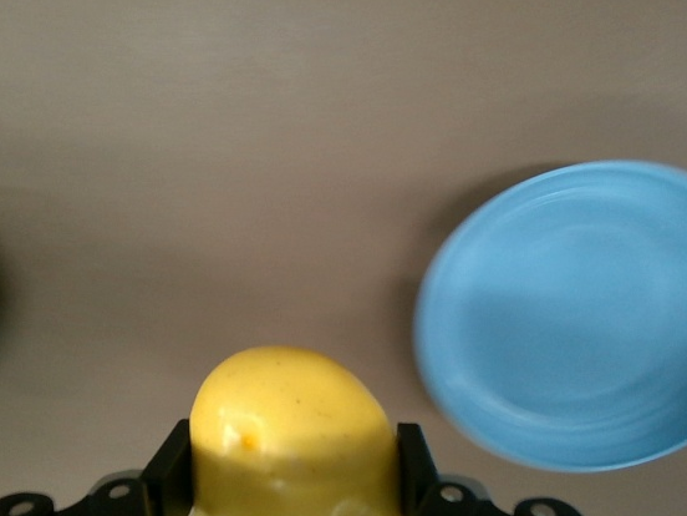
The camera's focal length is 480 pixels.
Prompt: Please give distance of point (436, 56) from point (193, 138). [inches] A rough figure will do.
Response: 6 in

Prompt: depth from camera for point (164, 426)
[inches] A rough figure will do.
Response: 15 in

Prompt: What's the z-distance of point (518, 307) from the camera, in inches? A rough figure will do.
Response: 12 in

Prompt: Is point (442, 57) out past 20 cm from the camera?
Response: Yes

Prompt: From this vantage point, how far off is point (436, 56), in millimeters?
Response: 283 mm

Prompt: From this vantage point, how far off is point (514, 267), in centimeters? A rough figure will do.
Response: 30 cm

